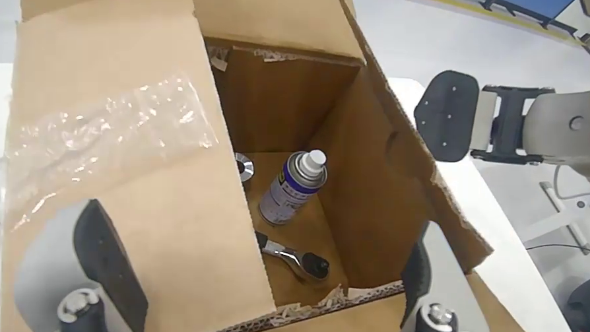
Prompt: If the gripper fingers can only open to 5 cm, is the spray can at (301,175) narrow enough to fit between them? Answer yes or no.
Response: yes

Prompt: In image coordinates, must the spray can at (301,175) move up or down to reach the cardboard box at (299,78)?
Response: up

